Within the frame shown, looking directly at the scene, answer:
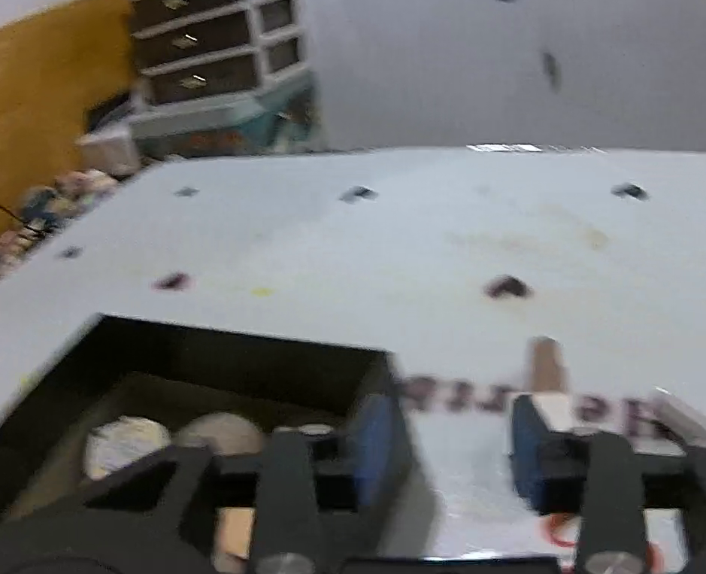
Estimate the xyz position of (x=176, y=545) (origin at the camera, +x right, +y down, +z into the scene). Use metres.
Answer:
(-0.023, 0.031, 0.061)

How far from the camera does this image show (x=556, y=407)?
0.799ft

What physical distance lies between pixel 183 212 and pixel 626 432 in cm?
51.8

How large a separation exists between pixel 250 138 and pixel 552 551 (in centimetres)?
101.0

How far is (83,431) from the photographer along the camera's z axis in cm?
30.1

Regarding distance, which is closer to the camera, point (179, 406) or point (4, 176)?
point (179, 406)

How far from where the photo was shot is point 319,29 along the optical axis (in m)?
1.176

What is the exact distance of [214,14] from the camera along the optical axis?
3.318 ft

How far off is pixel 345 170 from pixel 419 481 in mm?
413

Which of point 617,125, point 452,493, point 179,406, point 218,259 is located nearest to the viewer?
point 452,493

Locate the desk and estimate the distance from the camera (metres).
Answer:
(458, 394), 0.294 metres

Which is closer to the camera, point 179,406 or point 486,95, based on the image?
point 179,406

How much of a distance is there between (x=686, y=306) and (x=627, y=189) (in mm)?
172

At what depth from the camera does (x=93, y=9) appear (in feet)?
4.053

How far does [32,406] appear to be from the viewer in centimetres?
27.1

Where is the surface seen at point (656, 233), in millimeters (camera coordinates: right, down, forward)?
(224, -39, 372)

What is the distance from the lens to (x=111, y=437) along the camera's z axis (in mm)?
299

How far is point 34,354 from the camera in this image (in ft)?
1.410
